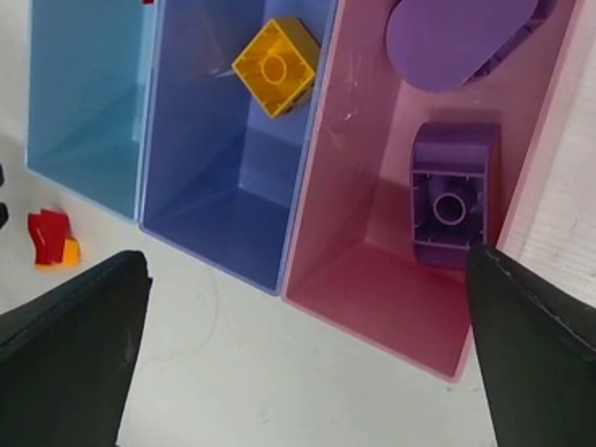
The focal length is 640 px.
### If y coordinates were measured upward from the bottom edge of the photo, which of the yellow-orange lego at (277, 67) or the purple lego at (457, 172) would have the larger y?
the yellow-orange lego

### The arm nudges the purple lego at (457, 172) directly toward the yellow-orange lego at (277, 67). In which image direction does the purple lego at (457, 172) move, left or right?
left

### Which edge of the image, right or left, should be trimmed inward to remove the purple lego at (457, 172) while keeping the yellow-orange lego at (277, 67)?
right

